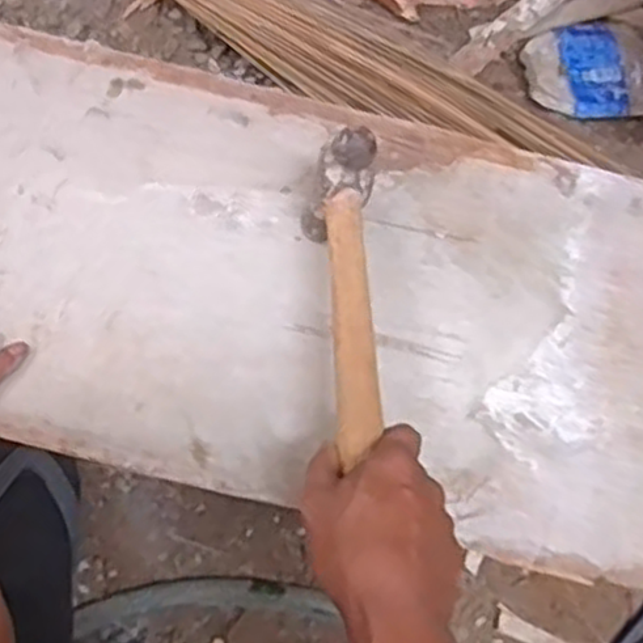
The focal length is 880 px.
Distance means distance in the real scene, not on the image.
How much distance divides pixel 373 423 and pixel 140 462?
0.564 ft

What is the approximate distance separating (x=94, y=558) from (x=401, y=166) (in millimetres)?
414

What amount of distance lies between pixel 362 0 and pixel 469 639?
59.0 centimetres

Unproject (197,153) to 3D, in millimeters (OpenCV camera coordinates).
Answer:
(-98, -132, 680)

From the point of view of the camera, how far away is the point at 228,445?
0.621m

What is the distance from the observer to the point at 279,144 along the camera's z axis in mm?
698

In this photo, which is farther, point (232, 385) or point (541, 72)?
point (541, 72)

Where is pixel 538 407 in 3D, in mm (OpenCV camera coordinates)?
(154, 60, 686)

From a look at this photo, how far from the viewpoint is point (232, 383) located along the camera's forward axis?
2.093 ft

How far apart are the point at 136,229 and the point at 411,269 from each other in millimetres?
213

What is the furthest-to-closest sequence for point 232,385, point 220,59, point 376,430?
point 220,59
point 232,385
point 376,430

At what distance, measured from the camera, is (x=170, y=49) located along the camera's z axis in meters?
0.830

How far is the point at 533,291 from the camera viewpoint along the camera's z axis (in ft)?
2.322

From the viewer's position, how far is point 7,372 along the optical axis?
59.7 cm

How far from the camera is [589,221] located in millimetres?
734

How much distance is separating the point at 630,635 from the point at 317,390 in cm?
37.3

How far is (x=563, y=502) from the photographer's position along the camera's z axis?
0.667 meters

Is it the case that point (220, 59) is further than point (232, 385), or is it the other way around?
point (220, 59)

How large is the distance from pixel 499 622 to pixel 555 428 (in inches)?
8.44

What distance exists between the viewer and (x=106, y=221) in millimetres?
646

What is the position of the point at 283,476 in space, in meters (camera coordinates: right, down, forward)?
(-0.028, 0.104, 0.622)

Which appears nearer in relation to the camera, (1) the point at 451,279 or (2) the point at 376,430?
(2) the point at 376,430

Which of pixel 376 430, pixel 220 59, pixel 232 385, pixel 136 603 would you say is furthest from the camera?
pixel 220 59
